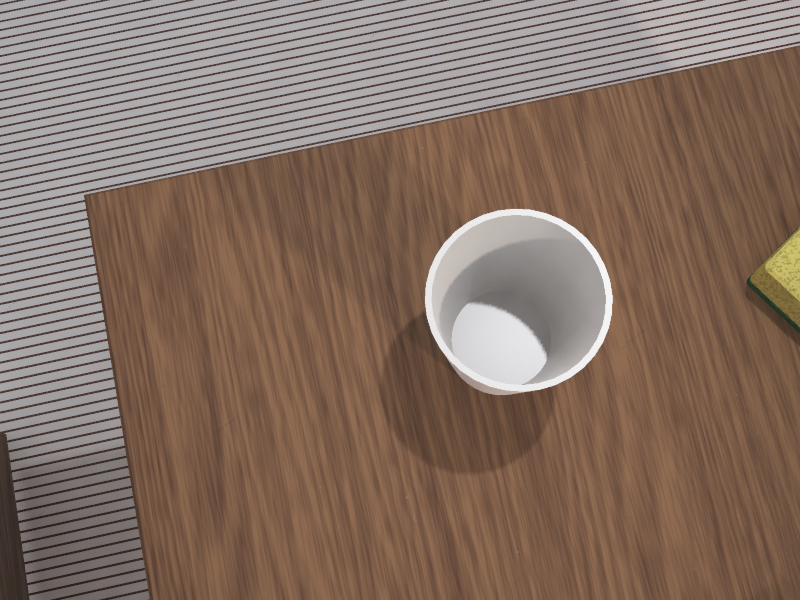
Estimate the distance from the camera to the cup located at <518, 301>. [mm] Tell me briefly.

Around 625 mm.

Checking: how far is point <172, 143> from my camera right now? [mm] Tell me briefly.

Around 1470 mm.

Tell me the distance between the camera and point <45, 575>. [mm] Tell me briefly.

Estimated at 1350 mm.

From this vantage point, how far off is point <556, 331>? [mm] Answer in a sentence.

The depth is 608 mm.

